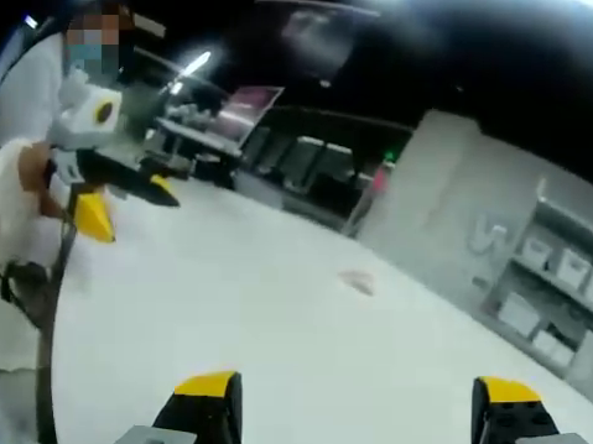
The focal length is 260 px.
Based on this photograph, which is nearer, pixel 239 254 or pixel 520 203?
pixel 239 254

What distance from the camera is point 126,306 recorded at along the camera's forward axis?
16.6cm

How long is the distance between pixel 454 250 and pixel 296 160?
2.800 metres

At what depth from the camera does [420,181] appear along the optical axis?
2.671 meters

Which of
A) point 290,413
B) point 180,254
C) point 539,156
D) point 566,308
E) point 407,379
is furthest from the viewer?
point 539,156

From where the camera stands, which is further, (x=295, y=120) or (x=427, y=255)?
(x=295, y=120)

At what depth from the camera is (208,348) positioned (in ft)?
0.566

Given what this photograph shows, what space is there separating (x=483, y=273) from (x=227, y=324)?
2543mm

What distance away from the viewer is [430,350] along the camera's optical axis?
1.138 feet

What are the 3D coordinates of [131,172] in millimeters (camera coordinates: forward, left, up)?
(265, 199, 64)

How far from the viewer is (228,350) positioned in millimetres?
180

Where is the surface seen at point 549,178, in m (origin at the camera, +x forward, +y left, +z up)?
(1.741, -2.519, 0.583)

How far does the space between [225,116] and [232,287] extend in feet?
2.679

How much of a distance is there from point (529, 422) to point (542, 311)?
2477mm

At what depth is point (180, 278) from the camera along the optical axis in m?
0.246

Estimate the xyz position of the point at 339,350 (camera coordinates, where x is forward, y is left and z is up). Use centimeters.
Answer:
(25.1, -4.2, -13.6)

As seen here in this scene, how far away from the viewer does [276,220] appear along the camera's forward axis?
2.638ft

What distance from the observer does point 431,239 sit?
95.57 inches

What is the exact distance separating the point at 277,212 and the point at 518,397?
961 mm

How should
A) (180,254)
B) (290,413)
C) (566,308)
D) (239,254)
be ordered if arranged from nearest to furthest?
(290,413), (180,254), (239,254), (566,308)

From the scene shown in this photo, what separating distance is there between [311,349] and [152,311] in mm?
151

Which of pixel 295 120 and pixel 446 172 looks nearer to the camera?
pixel 446 172

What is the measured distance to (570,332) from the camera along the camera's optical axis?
1.135 m
